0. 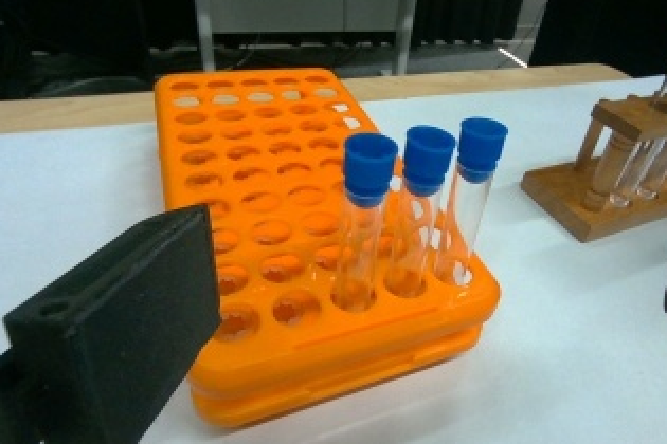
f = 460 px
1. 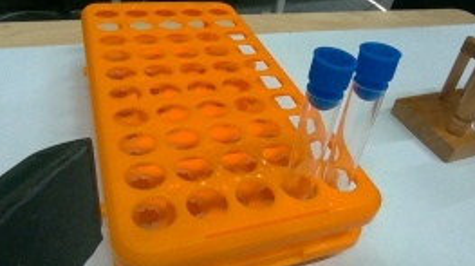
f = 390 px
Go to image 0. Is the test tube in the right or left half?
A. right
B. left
A.

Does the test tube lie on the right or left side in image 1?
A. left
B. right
B.

